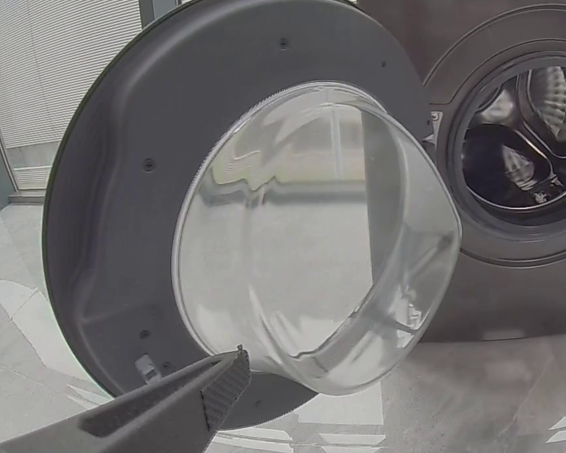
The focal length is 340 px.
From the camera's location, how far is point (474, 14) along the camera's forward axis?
0.345 meters

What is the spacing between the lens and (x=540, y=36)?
0.329 meters

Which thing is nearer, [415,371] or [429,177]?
[429,177]

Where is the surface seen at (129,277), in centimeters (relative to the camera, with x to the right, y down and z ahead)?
(-10.5, 3.5, 23.8)

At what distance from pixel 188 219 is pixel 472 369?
2.194 ft

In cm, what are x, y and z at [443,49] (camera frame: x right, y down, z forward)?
(20.6, -24.2, 38.8)

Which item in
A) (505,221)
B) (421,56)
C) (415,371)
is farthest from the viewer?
(415,371)

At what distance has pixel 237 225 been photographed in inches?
10.62

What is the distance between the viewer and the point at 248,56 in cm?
23.1

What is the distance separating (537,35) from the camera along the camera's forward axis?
0.330 meters

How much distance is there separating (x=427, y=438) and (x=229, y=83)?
65.0 cm

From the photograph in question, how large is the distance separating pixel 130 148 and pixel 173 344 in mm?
153

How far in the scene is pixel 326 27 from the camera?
256 mm

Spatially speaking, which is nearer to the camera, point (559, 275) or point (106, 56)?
point (559, 275)

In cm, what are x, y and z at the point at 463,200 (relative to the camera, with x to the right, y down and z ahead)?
(29.1, -3.8, 50.3)

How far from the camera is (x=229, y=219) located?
0.265m

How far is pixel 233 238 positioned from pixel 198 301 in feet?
0.182

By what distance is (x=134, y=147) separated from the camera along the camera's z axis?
21.0 cm

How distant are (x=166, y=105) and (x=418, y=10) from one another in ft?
1.168

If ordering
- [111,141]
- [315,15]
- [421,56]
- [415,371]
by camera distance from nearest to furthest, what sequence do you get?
[111,141] → [315,15] → [421,56] → [415,371]

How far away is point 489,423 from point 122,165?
0.696 meters

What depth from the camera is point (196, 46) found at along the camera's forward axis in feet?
0.681

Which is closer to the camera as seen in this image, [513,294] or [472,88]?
[472,88]
